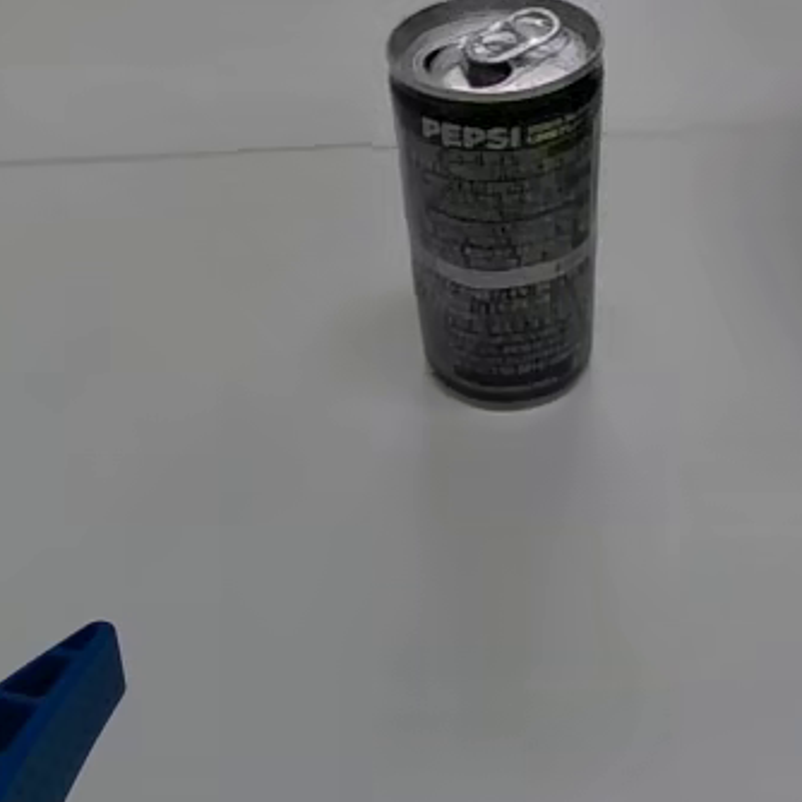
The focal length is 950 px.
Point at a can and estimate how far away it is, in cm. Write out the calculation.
Pixel: (495, 202)
Edges: (404, 200), (596, 200)
Size in pixels = 596 - 404 = 192 px
Actual size ≈ 5.0 cm
Distance from the camera = focal length * actual size / size in pixels = 950 * 5.0 / 192 = 24.7 cm
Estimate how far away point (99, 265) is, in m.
0.342
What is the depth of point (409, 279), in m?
0.327
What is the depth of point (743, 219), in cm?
34.3
